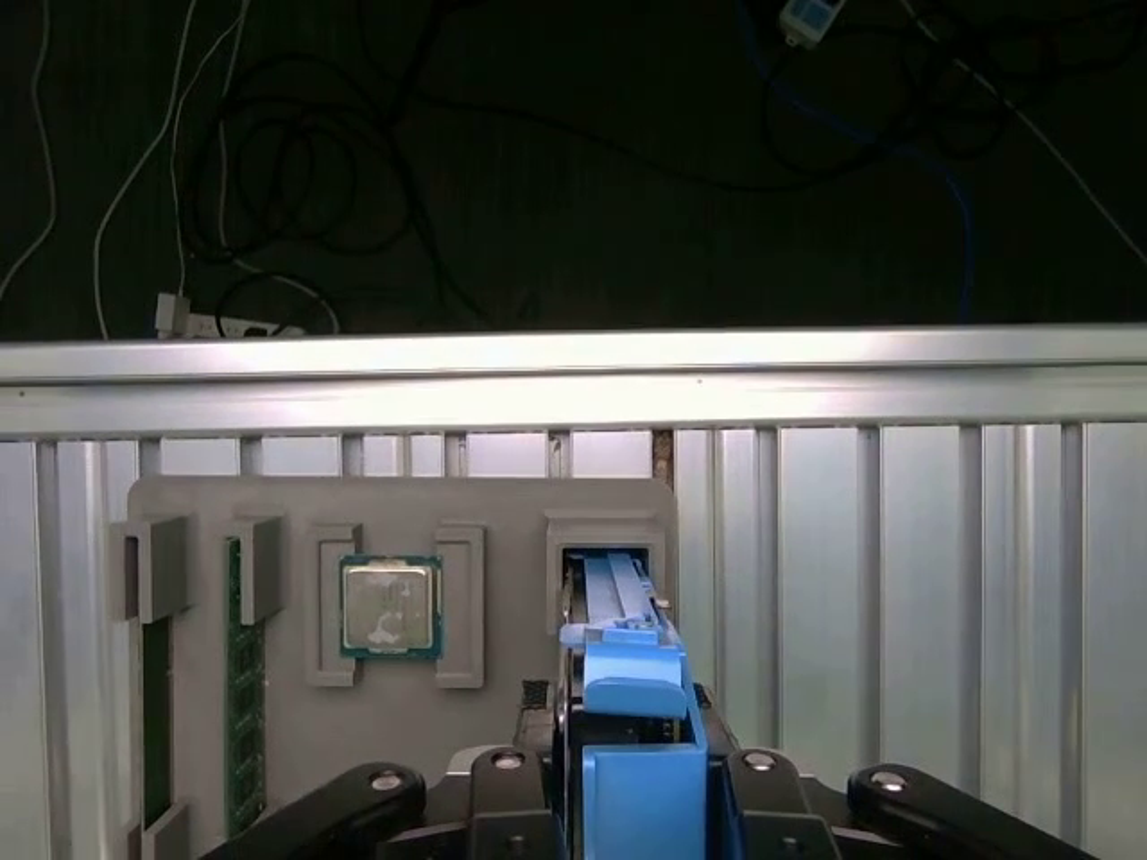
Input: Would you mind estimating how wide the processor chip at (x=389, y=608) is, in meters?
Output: Maybe 0.04 meters.
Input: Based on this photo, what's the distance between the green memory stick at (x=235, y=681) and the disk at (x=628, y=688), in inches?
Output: The distance is about 7 inches.
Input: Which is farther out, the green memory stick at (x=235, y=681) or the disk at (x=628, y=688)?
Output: The green memory stick lies farther out.
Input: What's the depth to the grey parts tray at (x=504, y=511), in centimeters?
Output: Looks like 27 centimeters.
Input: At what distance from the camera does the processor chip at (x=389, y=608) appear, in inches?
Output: Around 10 inches.
